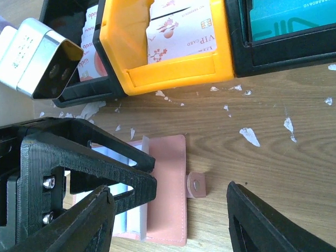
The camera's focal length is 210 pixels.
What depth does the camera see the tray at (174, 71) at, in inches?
8.1 inches
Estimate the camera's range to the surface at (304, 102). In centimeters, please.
18.3 centimeters
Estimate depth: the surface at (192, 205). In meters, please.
0.205 meters
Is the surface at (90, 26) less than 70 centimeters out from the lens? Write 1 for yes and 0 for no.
1
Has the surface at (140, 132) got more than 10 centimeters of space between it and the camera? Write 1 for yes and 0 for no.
1
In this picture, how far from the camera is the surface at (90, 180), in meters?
0.181 meters
